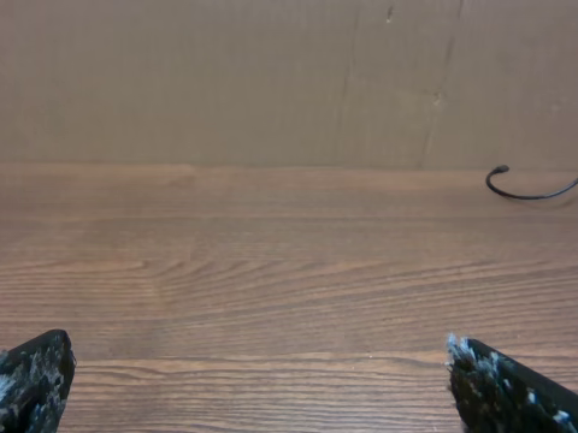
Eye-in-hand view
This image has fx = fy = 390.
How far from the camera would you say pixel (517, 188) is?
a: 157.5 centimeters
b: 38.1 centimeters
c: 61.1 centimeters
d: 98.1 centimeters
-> c
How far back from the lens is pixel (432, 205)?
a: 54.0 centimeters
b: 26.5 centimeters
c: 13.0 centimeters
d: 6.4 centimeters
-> a
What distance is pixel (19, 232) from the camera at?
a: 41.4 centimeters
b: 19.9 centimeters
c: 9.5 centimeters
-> a
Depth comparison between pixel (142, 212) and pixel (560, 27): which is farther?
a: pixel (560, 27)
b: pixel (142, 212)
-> a
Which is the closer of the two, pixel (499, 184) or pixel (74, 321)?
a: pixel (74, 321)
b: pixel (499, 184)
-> a
